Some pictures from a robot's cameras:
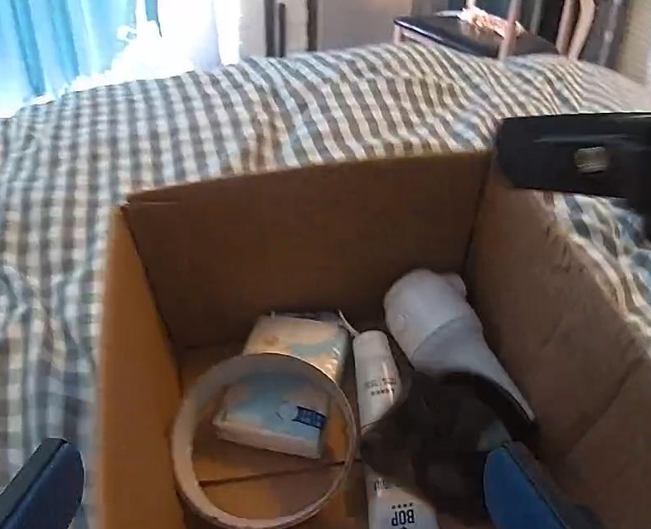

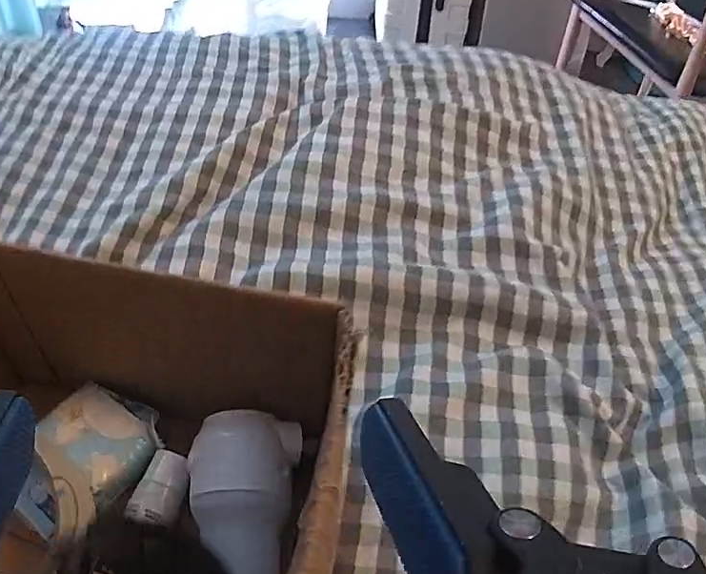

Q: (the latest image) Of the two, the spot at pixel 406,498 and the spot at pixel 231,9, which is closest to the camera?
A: The spot at pixel 406,498.
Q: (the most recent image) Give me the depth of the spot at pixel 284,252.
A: 351 mm.
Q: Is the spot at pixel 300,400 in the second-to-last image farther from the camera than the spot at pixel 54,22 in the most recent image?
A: No.
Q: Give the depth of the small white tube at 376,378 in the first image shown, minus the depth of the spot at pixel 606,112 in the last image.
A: -231 mm.
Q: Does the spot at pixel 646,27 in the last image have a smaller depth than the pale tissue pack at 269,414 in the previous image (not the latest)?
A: No.
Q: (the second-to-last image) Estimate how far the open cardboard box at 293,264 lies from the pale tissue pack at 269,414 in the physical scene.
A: 76 mm.
